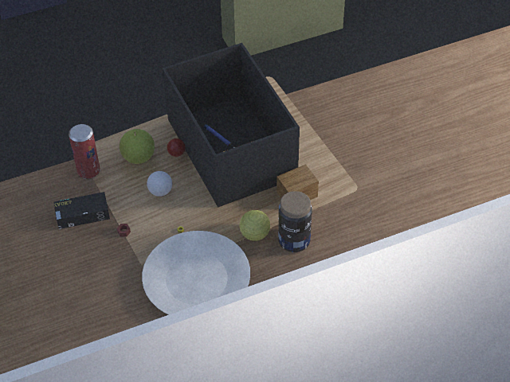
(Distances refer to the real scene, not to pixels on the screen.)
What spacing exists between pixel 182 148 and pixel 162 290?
0.380 meters

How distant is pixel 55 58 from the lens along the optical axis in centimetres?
356.7

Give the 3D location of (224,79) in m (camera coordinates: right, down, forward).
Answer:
(-0.073, -0.265, 2.370)

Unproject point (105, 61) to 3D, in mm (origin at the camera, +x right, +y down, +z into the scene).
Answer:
(-535, -464, 3554)

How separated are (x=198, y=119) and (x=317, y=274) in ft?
2.497

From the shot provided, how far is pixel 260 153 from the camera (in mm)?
2147

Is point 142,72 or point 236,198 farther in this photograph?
point 142,72

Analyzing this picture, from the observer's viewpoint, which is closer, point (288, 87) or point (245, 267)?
point (245, 267)

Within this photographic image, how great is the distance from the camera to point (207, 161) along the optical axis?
2.159m

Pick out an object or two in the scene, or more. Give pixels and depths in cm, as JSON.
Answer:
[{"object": "ball", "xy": [254, 225], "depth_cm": 211.0}, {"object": "box", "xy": [81, 210], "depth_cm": 217.3}]

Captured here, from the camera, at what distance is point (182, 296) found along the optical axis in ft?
6.770

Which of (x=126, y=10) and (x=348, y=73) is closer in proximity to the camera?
(x=348, y=73)

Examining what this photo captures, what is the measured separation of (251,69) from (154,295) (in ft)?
1.940

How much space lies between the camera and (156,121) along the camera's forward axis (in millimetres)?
2390

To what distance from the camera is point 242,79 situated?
2.388m

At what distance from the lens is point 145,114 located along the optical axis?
338.3cm

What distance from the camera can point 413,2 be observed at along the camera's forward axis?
3.742 meters

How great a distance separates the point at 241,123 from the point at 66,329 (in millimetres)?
670
